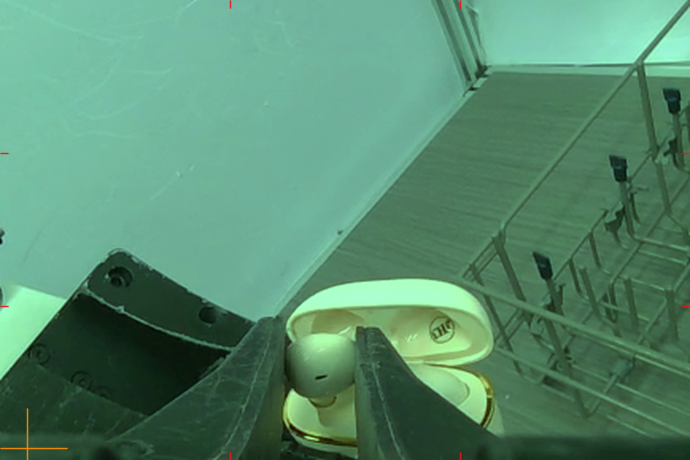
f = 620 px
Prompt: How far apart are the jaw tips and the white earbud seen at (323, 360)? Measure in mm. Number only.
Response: 6

